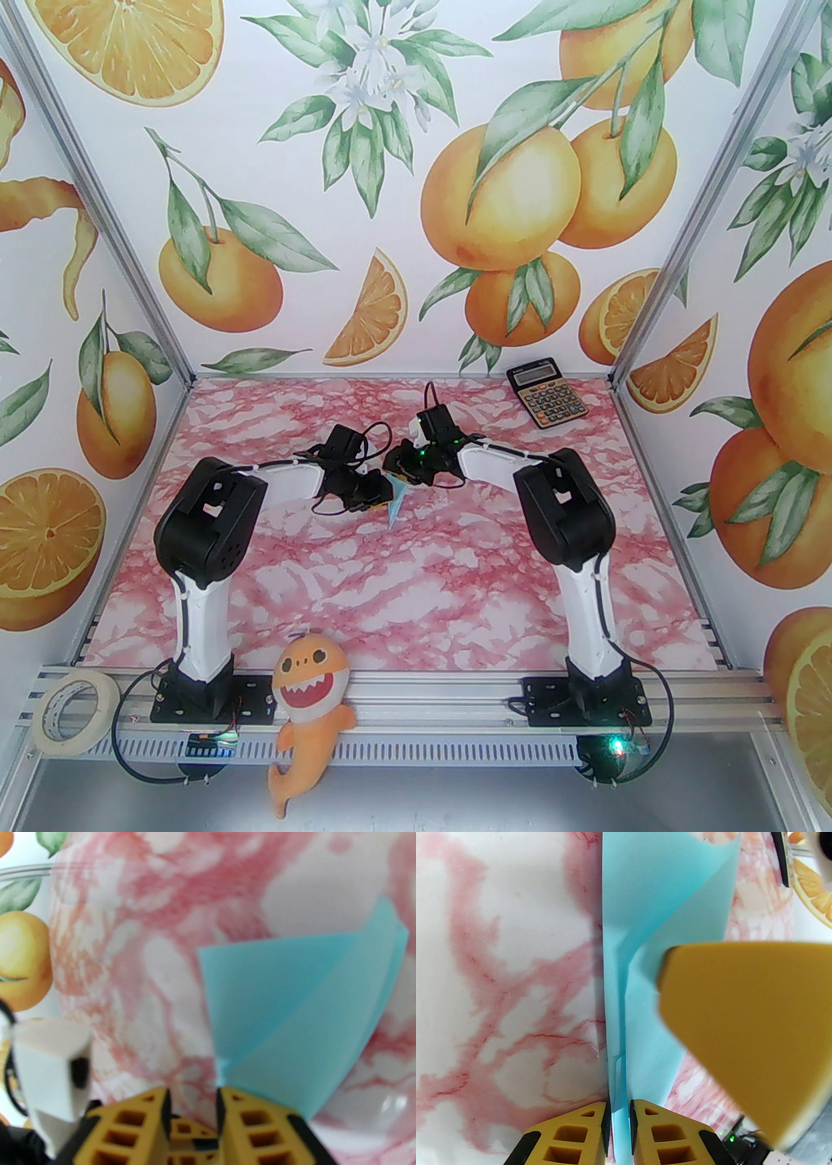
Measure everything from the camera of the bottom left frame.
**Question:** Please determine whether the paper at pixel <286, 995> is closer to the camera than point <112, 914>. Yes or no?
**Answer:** yes

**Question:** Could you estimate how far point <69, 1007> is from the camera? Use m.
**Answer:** That's 0.355 metres.

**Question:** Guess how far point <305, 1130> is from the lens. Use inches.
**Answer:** Maybe 2.1 inches.

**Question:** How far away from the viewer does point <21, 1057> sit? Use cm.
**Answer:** About 5.9 centimetres from the camera.

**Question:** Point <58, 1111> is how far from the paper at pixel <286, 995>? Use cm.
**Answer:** Close to 10.7 centimetres.

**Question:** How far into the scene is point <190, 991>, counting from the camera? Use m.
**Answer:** About 0.116 metres from the camera.

